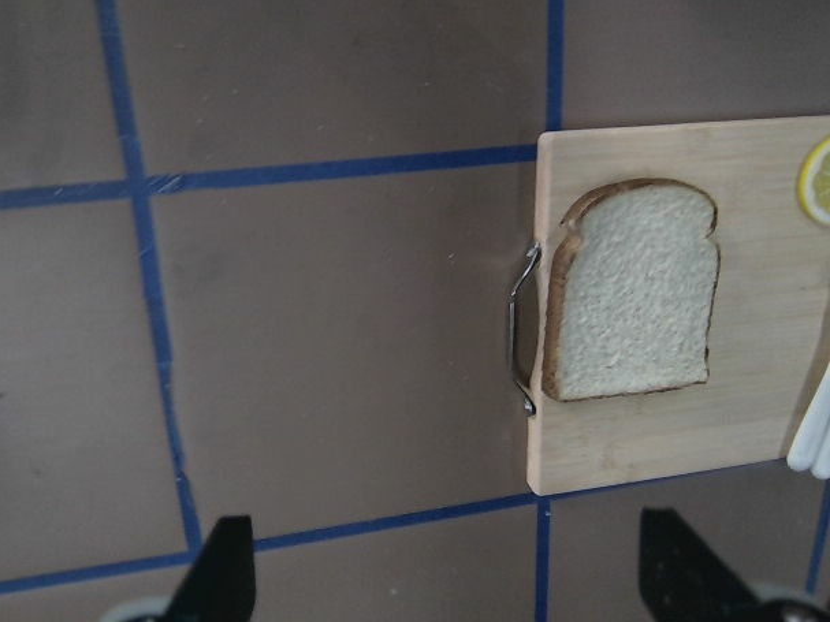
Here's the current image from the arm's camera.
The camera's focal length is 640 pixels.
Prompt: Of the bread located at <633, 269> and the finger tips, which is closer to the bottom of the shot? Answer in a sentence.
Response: The finger tips are nearer the bottom of the shot than the bread located at <633, 269>.

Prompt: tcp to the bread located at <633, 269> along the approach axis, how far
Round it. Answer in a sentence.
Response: Measured along the approach axis, the fingertips are short of the bread located at <633, 269> by 23 cm.

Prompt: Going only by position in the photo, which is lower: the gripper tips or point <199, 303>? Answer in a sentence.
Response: The gripper tips are lower in the photo.

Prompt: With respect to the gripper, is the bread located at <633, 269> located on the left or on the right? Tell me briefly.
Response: The bread located at <633, 269> lies to the gripper's right.

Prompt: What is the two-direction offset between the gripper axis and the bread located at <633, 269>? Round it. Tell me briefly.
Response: Go 13 cm to the right and 5 cm up.

